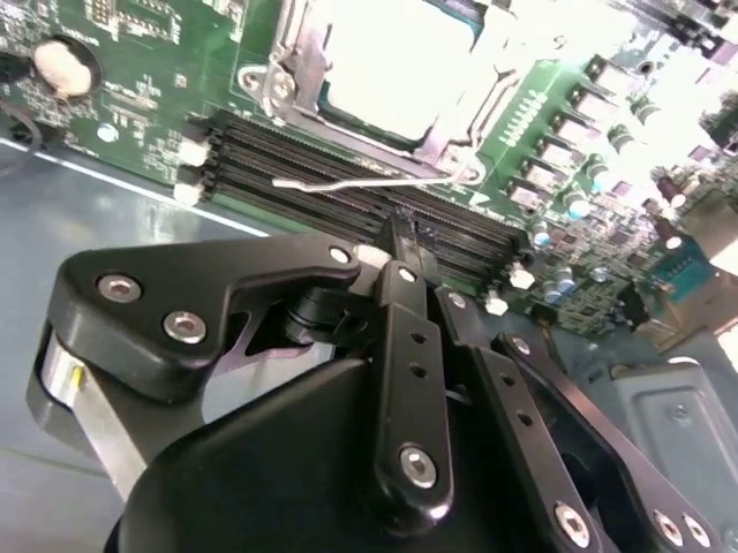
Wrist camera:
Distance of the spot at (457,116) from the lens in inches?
Close to 6.5 in.

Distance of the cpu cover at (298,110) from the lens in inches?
Close to 6.7 in.

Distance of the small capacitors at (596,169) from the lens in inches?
Close to 7.0 in.

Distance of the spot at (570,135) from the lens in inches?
Close to 6.5 in.

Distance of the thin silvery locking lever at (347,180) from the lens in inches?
Close to 7.6 in.

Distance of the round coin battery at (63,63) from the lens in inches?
Close to 6.5 in.

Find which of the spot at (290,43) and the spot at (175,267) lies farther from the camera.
The spot at (290,43), I'd say.

